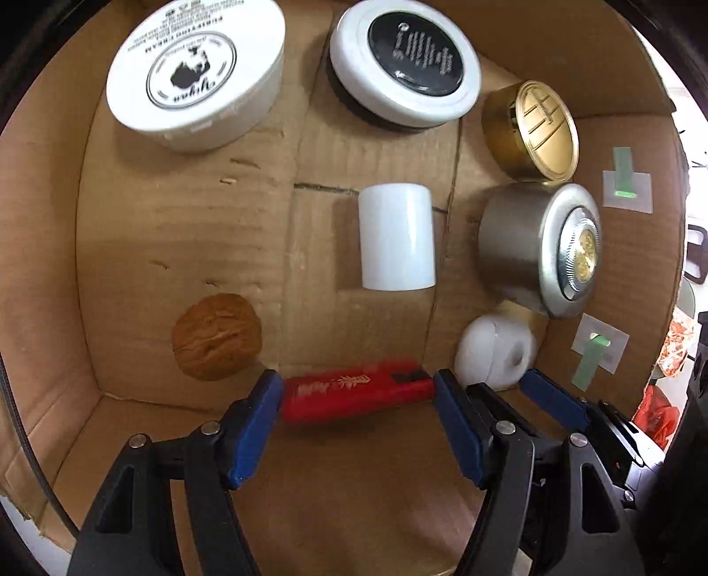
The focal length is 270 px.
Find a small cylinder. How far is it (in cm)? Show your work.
Position in the image: (394, 212)
Edges: (393, 183), (399, 290)
Size in pixels = sqrt((399 - 393)**2 + (290 - 183)**2) = 107 px
Real size ~ 4.2 cm
Distance from the camera = focal length * real size / size in pixels = 270 * 4.2 / 107 = 10.6 cm
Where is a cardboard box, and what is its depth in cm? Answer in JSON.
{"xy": [264, 223], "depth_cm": 10.8}
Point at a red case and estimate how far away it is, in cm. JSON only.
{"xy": [370, 388], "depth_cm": 11.2}
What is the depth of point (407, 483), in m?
0.104
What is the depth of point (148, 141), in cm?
7.8
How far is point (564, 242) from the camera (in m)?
0.087
